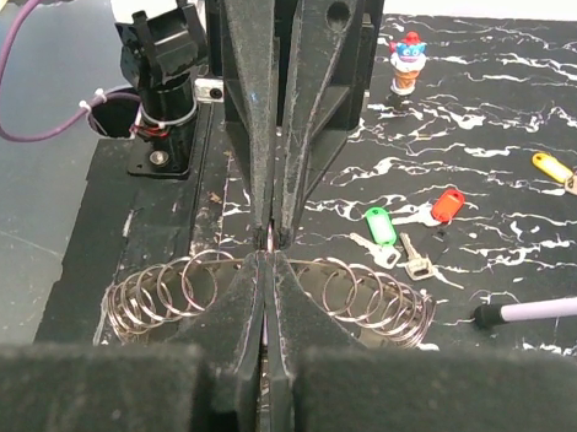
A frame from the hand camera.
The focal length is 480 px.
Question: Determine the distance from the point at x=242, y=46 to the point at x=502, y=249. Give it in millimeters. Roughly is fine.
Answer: roughly 414 mm

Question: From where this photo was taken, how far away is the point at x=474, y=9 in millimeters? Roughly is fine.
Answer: roughly 771 mm

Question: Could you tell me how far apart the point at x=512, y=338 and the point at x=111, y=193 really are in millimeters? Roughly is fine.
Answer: roughly 419 mm

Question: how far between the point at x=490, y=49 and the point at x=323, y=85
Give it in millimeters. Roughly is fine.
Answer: roughly 633 mm

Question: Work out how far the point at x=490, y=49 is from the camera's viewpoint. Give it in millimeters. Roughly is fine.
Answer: roughly 691 mm

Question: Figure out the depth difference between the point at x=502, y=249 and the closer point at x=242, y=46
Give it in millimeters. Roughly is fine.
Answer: roughly 332 mm

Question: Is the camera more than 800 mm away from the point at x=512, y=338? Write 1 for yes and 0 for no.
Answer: 0

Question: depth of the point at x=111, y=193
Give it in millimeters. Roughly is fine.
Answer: roughly 511 mm

